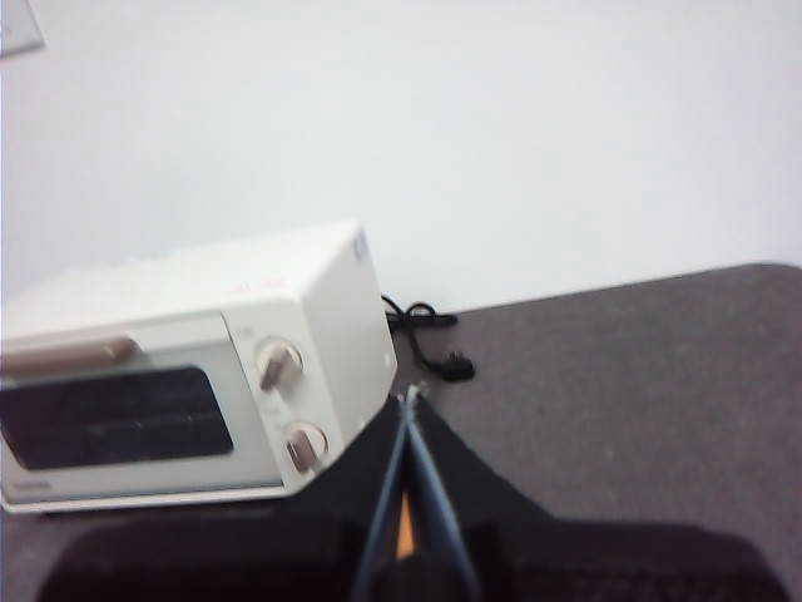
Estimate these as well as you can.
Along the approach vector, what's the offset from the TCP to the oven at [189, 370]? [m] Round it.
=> Estimated 0.28 metres.
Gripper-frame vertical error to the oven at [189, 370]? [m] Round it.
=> In the gripper frame, the vertical correction needed to align with the oven at [189, 370] is 0.14 metres down.
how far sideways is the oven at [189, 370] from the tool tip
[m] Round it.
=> 0.17 metres to the left to line up with the oven at [189, 370].
